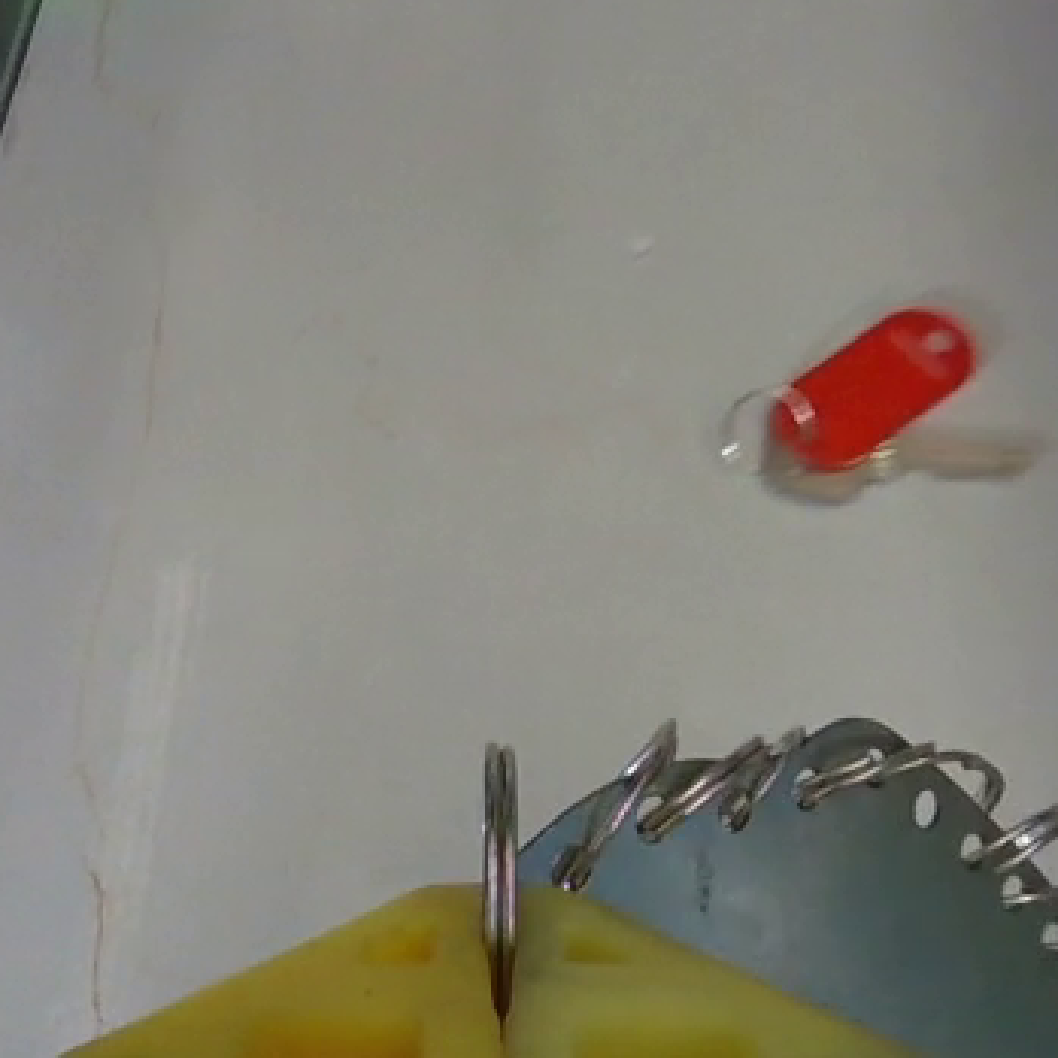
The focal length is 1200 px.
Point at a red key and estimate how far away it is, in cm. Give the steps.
Pixel: (910, 359)
Edges: (843, 347), (906, 429)
Apparent span = √((906 - 843)² + (429 - 347)²) = 103 px
Real span ≈ 2.2 cm
Depth = focal length × real span / apparent span = 1200 × 2.2 / 103 = 25.6 cm
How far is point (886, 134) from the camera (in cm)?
28.1
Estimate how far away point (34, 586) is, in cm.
25.1
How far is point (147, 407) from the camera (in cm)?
26.7
